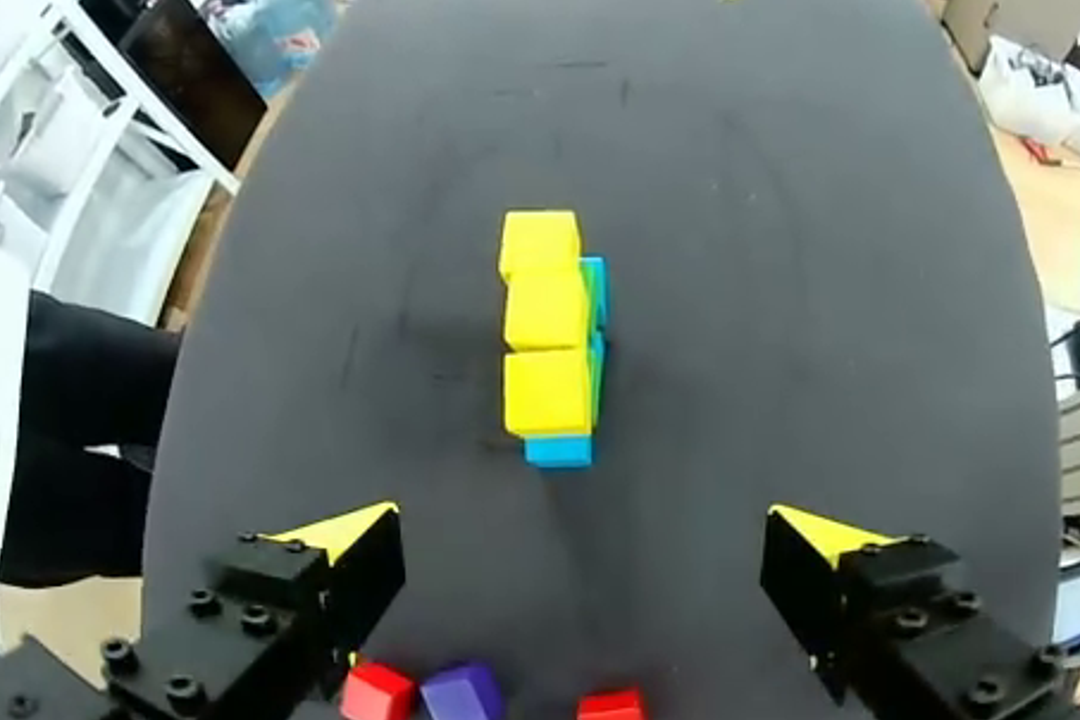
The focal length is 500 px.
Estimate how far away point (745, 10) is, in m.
0.390
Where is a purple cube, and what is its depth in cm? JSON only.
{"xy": [458, 699], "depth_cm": 19.7}
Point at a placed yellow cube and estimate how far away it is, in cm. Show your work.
Pixel: (544, 306)
Endpoints: (506, 306), (587, 306)
Apparent span = 587 − 506 = 81 px
True span ≈ 3.3 cm
Depth = focal length × true span ÷ apparent span = 500 × 3.3 ÷ 81 = 20.4 cm
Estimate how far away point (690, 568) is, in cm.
23.9
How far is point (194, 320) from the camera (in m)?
0.329
